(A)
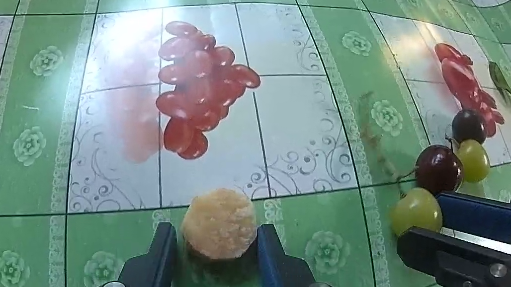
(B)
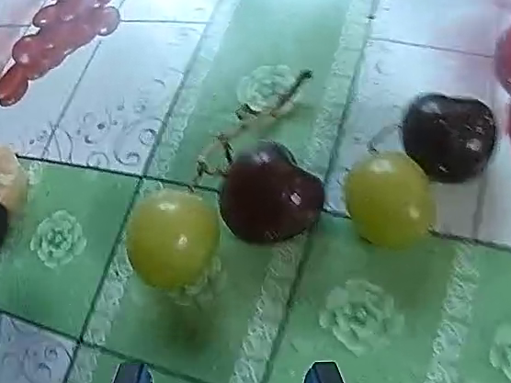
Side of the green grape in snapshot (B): left.
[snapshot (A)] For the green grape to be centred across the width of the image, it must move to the left.
